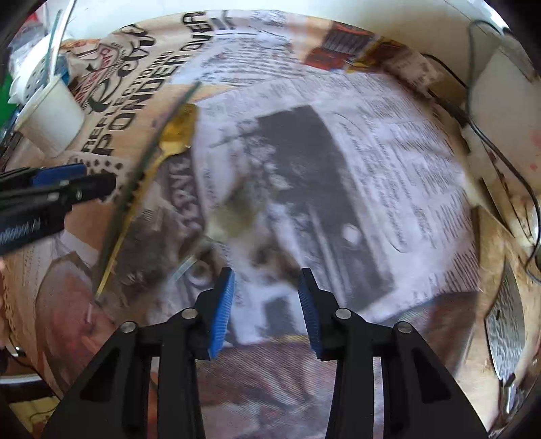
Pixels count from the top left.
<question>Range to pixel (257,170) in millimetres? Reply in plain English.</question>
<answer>The estimated depth of pixel (257,170) from the camera is 145 mm.</answer>
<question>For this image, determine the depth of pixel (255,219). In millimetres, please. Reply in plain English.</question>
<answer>As far as I can tell, pixel (255,219) is 135 mm from the camera.</answer>
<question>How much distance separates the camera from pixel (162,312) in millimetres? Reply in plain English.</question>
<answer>Pixel (162,312) is at a depth of 116 mm.</answer>
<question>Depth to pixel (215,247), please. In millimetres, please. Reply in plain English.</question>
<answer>Along the camera's viewing axis, pixel (215,247) is 130 mm out.</answer>
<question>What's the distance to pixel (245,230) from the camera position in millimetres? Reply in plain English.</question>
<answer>The depth at pixel (245,230) is 133 mm.</answer>
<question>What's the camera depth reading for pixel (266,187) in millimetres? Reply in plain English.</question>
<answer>The camera sees pixel (266,187) at a depth of 141 mm.</answer>
